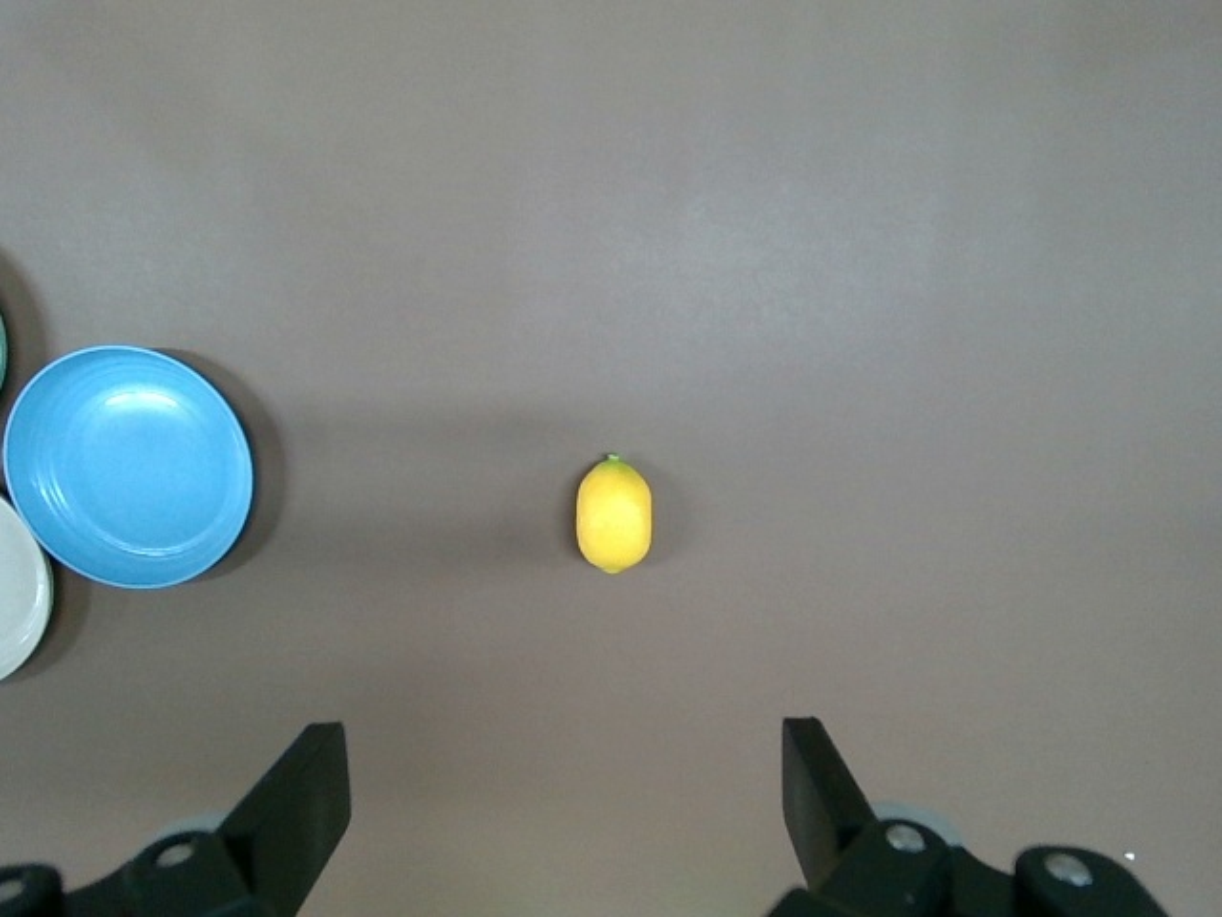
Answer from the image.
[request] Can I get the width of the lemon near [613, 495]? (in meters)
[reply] approx. 0.056 meters
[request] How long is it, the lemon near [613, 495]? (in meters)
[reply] approx. 0.091 meters
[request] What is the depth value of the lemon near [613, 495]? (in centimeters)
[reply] approx. 56.3 centimeters
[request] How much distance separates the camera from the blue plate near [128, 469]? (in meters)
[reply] approx. 0.604 meters
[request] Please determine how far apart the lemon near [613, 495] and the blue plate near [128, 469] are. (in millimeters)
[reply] approx. 402 millimeters
